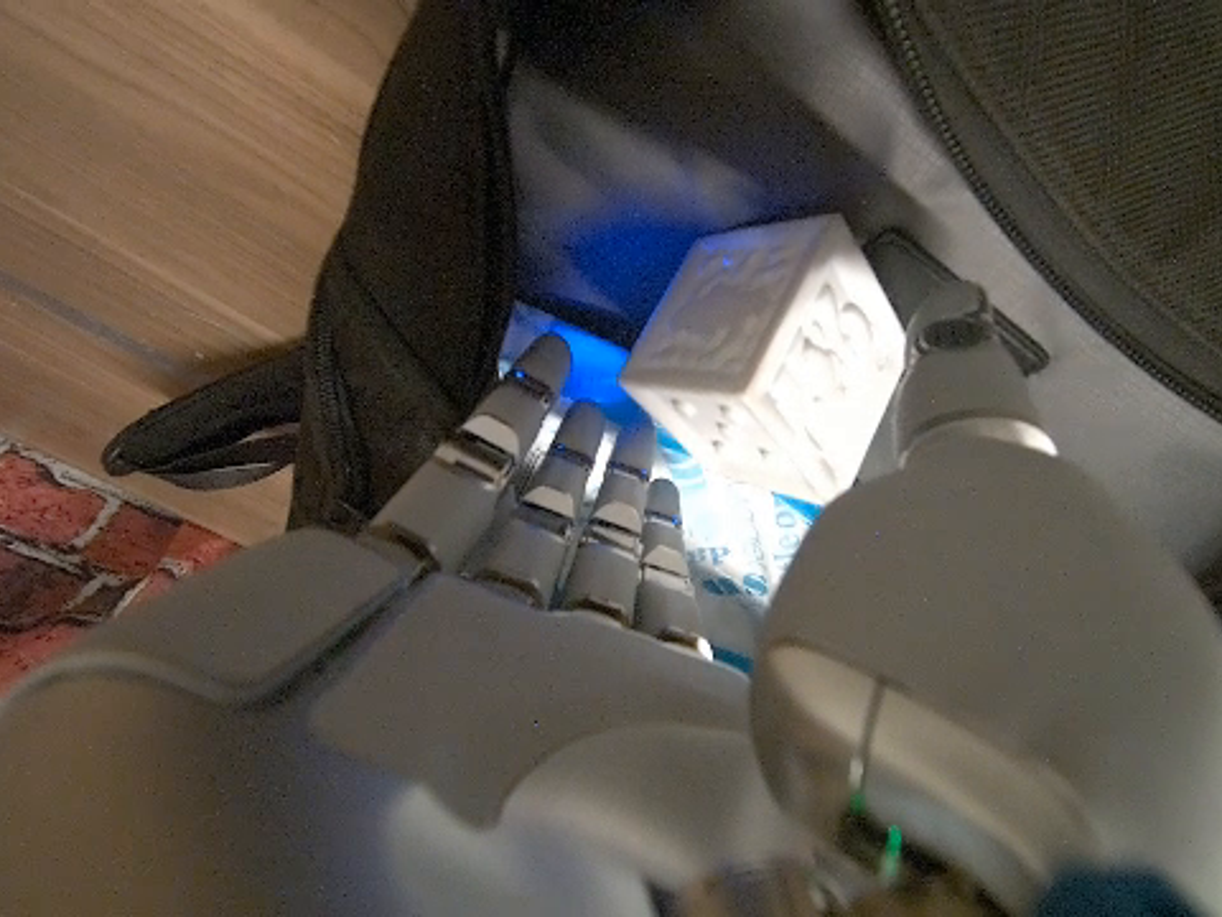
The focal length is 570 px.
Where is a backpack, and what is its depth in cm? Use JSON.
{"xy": [1116, 156], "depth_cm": 11.2}
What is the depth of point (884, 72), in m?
0.12
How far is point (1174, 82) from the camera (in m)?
0.11
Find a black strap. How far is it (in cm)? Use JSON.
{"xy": [212, 441], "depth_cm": 35.9}
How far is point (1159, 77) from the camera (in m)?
0.11
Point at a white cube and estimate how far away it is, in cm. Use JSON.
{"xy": [767, 360], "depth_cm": 12.9}
